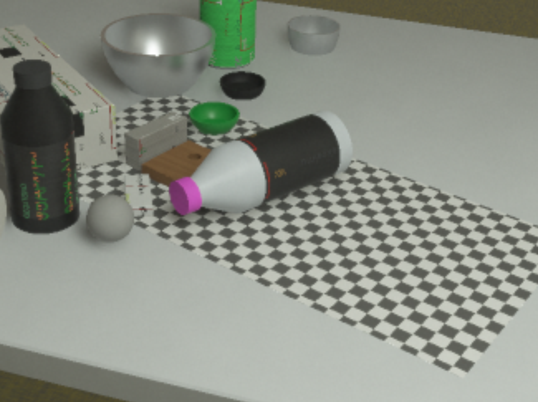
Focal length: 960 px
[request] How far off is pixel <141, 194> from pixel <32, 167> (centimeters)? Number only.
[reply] 11
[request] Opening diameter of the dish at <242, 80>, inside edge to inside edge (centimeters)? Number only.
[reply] 5
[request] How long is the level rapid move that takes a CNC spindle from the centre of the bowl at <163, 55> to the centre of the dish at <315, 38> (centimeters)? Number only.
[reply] 22
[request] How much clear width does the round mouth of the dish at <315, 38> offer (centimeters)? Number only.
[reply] 6
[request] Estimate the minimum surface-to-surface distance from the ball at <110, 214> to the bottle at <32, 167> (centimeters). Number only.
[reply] 2
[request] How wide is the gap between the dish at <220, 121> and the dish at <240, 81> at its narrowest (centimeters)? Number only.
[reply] 4
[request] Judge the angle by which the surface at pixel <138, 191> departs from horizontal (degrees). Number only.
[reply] 0
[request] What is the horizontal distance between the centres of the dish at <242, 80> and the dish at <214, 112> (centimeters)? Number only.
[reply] 9
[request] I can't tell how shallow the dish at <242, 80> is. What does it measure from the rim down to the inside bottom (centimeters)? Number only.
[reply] 1
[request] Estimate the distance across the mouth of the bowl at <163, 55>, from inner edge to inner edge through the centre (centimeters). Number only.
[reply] 12
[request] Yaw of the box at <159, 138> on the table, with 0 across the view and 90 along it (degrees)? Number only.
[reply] 50
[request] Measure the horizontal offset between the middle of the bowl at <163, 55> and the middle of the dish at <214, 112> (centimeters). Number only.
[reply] 12
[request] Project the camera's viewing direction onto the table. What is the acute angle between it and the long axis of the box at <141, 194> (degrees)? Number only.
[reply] 11
